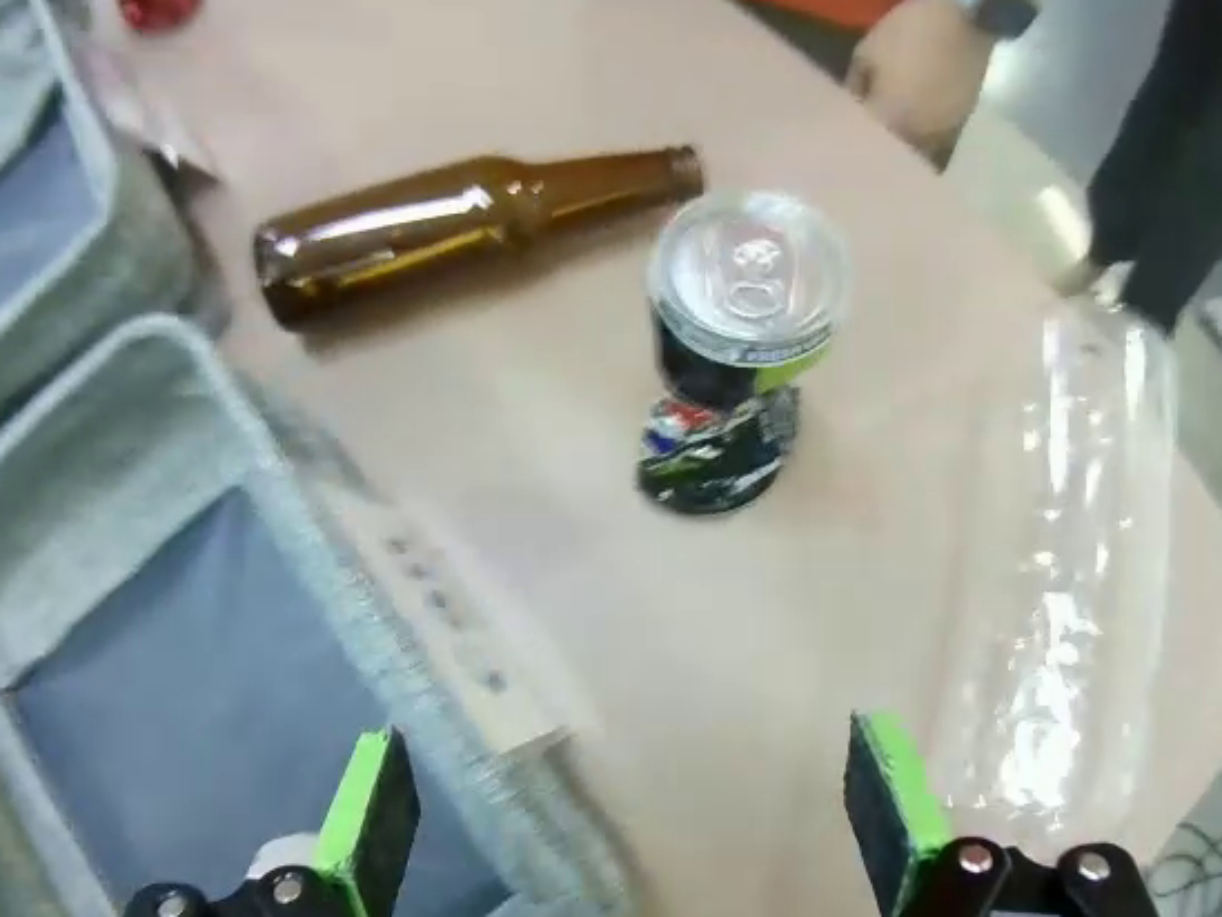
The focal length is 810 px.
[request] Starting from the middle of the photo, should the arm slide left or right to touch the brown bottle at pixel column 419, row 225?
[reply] left
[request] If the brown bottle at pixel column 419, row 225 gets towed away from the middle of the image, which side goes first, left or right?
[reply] left
